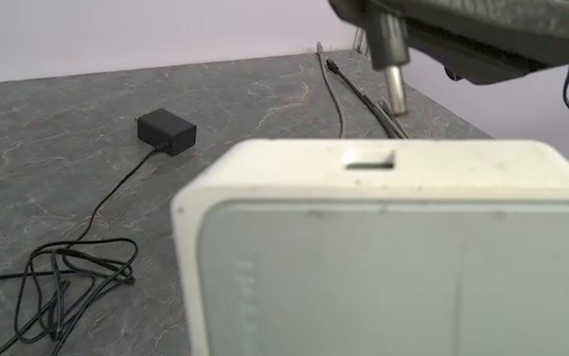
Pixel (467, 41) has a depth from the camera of 10.1 centimetres.
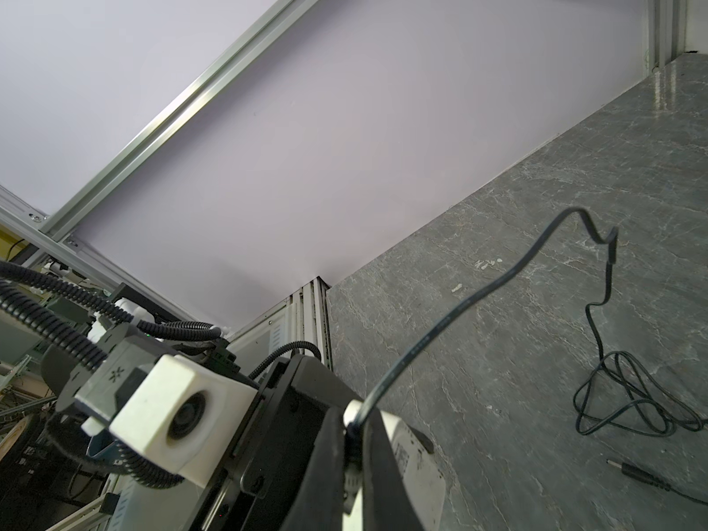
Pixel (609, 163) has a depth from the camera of 42.3 centimetres.
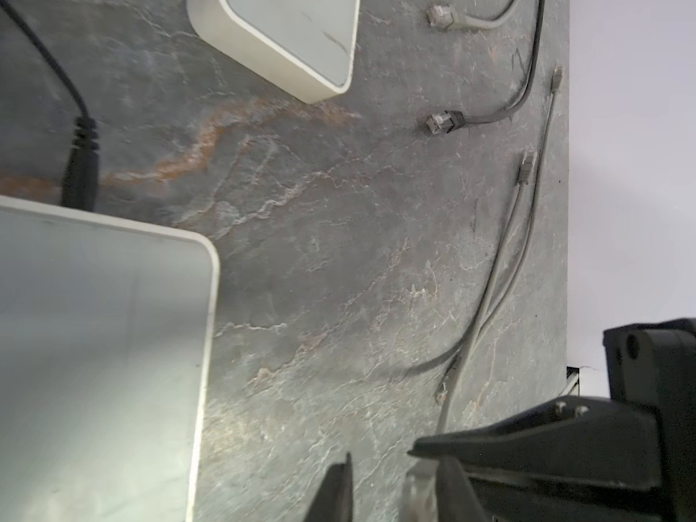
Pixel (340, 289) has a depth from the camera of 21.7 centimetres.
